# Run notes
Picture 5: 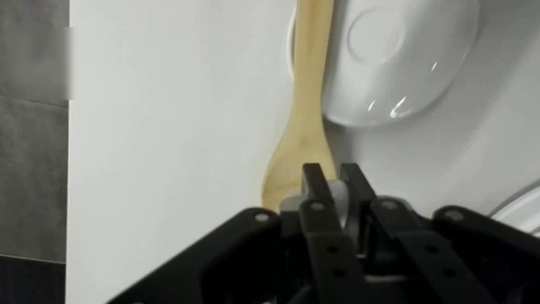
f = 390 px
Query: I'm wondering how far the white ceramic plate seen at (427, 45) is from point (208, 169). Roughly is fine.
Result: Roughly 187 millimetres.
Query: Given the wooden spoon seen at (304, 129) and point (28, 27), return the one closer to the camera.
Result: The wooden spoon seen at (304, 129).
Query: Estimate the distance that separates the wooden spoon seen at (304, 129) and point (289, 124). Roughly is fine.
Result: Roughly 12 millimetres.
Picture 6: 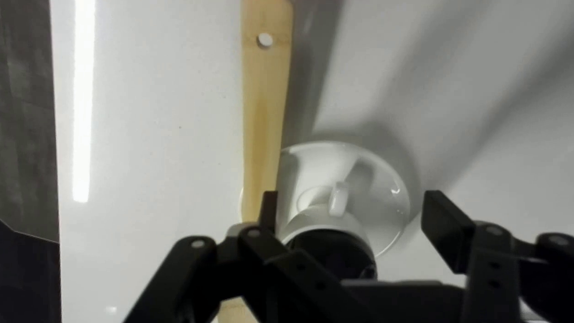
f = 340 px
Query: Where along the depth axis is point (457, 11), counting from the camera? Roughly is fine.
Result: Roughly 179 millimetres.
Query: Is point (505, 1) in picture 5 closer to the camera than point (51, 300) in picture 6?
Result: Yes.
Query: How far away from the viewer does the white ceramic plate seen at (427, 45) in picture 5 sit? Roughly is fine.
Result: Roughly 263 millimetres.
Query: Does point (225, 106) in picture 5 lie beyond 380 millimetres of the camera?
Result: No.
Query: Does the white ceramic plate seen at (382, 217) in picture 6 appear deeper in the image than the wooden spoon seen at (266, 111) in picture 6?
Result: Yes.
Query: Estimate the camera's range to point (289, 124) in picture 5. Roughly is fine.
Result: Roughly 280 millimetres.
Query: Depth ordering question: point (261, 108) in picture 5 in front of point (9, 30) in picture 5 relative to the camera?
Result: Yes.
